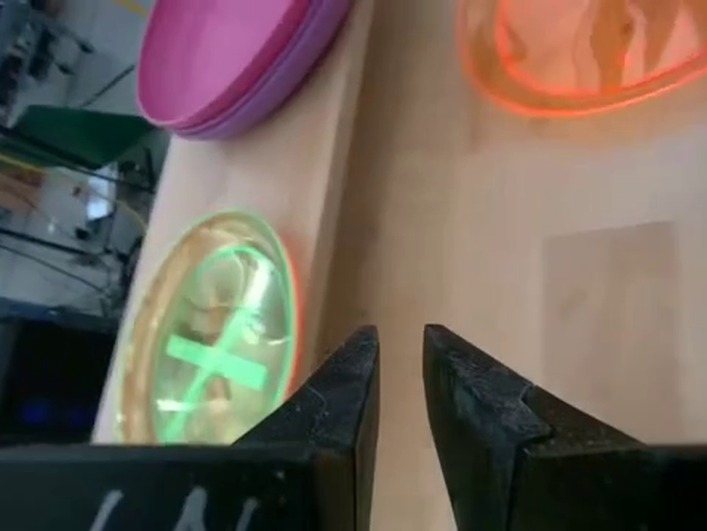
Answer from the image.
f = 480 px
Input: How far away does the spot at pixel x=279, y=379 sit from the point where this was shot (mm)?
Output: 221 mm
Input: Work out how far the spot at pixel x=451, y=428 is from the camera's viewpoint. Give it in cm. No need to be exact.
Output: 8 cm
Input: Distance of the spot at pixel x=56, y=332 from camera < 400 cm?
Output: yes
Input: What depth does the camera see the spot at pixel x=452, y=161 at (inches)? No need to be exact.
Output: 10 in
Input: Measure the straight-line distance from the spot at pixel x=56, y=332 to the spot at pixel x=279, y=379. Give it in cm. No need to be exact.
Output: 225 cm
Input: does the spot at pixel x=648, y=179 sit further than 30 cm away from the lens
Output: no
